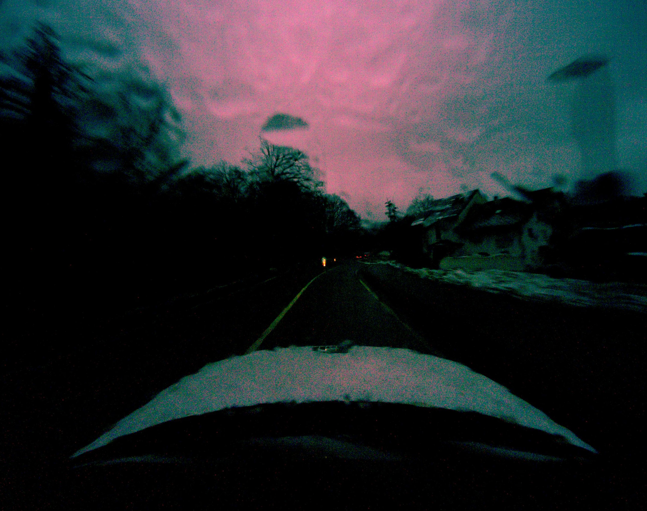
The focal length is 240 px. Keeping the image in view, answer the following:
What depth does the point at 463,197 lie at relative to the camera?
37.4 m

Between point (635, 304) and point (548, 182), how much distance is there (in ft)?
11.3

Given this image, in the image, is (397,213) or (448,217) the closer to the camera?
(448,217)

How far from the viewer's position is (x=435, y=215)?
37.8 m

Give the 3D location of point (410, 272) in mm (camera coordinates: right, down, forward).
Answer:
(5676, 1243, 16556)

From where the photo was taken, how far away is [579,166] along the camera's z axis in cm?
484

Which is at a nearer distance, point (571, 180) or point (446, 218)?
point (571, 180)

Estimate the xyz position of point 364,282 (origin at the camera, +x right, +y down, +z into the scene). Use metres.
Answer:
(2.00, 1.55, 13.45)

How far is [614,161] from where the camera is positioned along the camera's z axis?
4.64m

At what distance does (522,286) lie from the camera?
8.72m

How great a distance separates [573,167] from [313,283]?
11269mm

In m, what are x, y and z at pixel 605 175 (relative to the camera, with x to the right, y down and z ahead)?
(5.46, -1.53, 4.76)

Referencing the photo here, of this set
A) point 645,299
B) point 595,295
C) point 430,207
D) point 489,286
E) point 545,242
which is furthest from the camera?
point 430,207

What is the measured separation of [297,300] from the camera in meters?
8.55

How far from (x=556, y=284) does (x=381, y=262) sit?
122ft

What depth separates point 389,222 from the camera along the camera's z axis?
5938 cm

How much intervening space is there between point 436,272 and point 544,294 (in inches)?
317

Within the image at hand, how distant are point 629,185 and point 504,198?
35287 millimetres

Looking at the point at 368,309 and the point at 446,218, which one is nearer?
the point at 368,309

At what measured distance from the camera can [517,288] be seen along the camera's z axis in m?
8.66

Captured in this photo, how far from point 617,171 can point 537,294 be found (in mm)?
4282

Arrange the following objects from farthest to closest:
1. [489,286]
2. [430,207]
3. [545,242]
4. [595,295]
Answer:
[430,207]
[545,242]
[489,286]
[595,295]

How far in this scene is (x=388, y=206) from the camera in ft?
191
